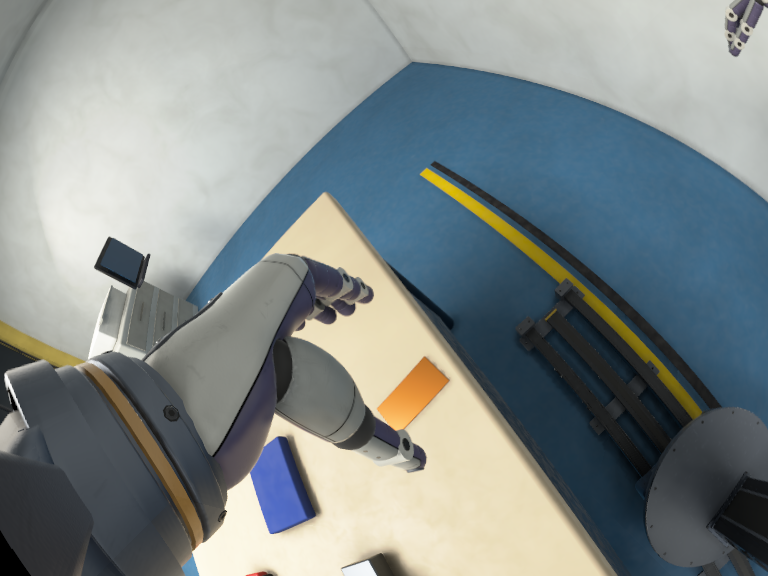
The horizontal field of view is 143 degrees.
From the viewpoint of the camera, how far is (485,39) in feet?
5.107

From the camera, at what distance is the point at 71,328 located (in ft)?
8.207

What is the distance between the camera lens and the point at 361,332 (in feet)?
1.552

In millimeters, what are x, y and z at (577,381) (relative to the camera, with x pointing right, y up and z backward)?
(655, -317, -865)

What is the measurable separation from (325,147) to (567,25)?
229.1cm

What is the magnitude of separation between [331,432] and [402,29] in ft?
10.624

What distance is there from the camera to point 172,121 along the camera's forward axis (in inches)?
79.71

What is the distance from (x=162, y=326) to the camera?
2243mm

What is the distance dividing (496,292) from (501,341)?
0.212 m

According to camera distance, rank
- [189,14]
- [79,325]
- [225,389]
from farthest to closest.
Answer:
[79,325]
[189,14]
[225,389]

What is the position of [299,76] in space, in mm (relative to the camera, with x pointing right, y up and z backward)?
(-789, 1975, -2324)

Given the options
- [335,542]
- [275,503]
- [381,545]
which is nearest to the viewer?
[381,545]

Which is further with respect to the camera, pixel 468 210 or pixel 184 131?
pixel 184 131

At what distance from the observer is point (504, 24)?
129.2cm

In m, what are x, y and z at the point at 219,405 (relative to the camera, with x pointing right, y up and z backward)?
(-0.041, -0.029, -0.064)

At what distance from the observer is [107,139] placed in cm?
175.3

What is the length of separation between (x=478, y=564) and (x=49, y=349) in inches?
204.91

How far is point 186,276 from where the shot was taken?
306.9cm

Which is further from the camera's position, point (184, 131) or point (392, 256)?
point (184, 131)

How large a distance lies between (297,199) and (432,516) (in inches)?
101.73

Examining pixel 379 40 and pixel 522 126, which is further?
pixel 379 40

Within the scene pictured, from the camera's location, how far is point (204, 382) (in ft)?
0.212

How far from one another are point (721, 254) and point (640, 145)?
2.218ft
